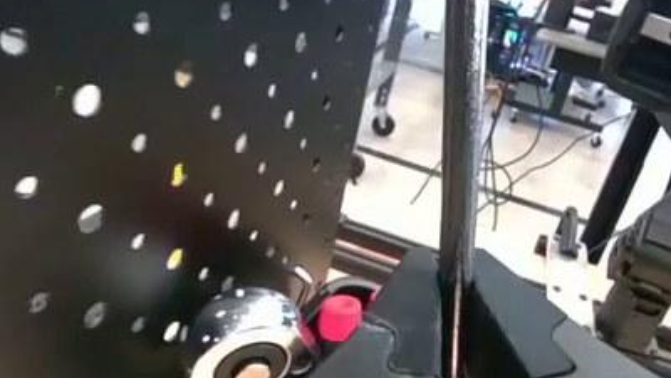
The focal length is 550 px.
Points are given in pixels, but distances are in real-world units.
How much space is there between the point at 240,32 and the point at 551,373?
0.380 ft

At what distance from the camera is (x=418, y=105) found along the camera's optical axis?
3295mm

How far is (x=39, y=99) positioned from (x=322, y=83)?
0.107 meters

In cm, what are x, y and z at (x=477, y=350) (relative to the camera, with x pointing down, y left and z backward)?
(2.5, -2.2, -8.1)

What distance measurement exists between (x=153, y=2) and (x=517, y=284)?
0.297ft

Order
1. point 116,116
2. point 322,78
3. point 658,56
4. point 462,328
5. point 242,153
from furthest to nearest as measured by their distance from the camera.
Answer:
point 658,56, point 322,78, point 242,153, point 116,116, point 462,328

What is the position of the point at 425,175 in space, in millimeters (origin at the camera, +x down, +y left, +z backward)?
(-64, -428, -2544)

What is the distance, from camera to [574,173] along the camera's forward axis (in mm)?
2788

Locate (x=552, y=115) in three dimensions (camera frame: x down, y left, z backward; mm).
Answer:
(-482, -1419, -3394)

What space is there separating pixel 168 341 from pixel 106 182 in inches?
2.55

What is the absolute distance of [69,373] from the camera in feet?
0.442

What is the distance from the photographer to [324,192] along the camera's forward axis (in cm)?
23.6

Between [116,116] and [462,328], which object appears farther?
[116,116]

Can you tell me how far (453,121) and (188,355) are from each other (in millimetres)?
126

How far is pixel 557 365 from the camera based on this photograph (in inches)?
2.33

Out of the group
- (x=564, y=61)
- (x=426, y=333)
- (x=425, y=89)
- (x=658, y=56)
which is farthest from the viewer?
(x=425, y=89)

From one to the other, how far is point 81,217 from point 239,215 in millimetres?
63

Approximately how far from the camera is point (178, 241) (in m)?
0.154

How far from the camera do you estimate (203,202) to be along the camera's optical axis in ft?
0.519

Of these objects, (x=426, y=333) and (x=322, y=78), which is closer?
(x=426, y=333)

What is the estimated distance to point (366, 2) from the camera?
20.2cm

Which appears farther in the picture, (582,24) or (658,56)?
(582,24)

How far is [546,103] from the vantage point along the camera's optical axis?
3.536 metres
